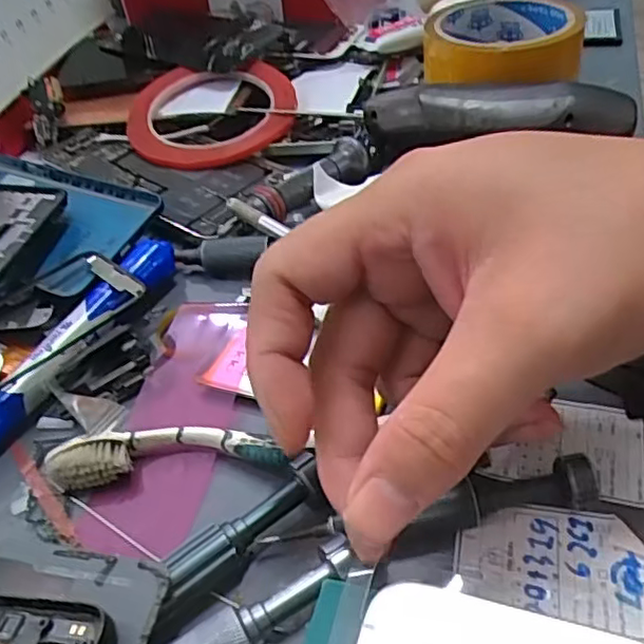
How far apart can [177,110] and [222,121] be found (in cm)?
3.3

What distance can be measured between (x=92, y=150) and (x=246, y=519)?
29.9 centimetres

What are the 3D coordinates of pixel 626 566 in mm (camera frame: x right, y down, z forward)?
(92, 74, 198)

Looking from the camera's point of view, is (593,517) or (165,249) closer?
(593,517)

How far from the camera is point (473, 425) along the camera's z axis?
0.158 metres

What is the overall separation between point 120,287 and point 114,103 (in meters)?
0.215

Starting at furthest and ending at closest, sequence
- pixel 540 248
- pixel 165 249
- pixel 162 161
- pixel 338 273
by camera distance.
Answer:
pixel 162 161 > pixel 165 249 > pixel 338 273 > pixel 540 248

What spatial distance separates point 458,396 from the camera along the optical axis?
15.9 cm

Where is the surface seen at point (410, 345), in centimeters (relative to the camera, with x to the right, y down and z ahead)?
(2.8, 0.8, 20.9)

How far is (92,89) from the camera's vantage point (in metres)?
0.475

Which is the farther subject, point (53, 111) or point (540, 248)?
point (53, 111)

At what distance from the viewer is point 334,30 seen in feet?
1.565

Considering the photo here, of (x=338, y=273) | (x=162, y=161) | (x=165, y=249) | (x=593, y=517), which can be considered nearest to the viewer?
(x=338, y=273)

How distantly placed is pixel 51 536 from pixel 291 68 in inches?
14.19

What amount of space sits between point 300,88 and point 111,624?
0.380 metres

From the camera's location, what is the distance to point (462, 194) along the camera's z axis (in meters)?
0.167

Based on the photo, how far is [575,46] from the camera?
383mm

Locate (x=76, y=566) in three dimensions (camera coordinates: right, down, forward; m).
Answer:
(-0.076, 0.076, 0.205)

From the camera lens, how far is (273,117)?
416 mm

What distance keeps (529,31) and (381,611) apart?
1.328 feet

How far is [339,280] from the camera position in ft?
0.605

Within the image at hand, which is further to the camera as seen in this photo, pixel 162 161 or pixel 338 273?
pixel 162 161

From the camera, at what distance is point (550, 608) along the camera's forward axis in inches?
7.58
